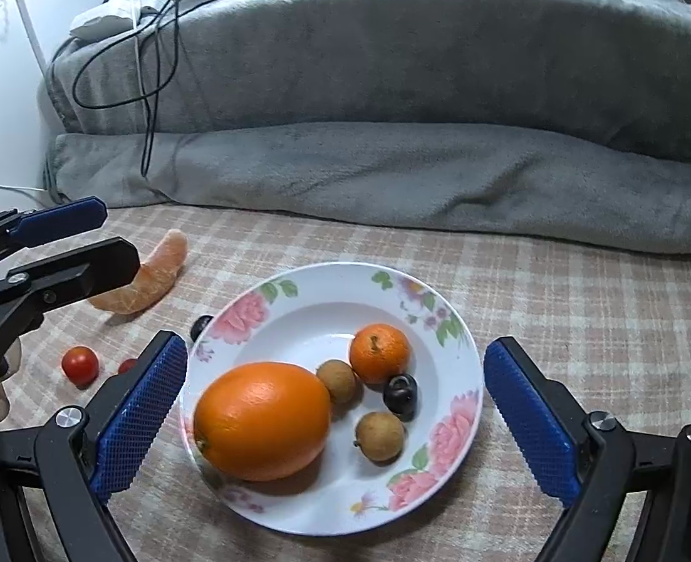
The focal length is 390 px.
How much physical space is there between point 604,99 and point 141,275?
417mm

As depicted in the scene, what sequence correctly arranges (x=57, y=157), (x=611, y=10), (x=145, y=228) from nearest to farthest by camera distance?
(x=611, y=10)
(x=145, y=228)
(x=57, y=157)

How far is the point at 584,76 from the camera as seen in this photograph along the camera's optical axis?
0.230 meters

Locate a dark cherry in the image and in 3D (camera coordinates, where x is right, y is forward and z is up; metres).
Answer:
[400, 393], at (0.030, 0.209, -0.063)

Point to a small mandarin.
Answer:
[379,353]

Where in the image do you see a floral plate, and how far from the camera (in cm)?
(306,318), 26.6 cm

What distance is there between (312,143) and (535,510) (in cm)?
33.2

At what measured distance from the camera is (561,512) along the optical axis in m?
0.163

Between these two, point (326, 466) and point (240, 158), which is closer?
point (326, 466)

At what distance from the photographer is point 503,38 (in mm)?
233

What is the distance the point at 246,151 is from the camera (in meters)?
0.348

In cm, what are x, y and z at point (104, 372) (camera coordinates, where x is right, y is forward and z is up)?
(-19.7, 26.9, -8.2)

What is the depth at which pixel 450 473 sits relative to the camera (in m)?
0.168

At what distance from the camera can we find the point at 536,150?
270 mm

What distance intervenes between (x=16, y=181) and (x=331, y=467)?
563 millimetres

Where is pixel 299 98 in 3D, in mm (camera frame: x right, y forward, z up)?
(-42, 330, 169)

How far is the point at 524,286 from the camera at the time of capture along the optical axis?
0.273m

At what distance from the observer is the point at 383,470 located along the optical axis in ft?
0.625

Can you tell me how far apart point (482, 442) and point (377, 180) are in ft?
0.739

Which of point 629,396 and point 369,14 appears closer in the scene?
point 629,396
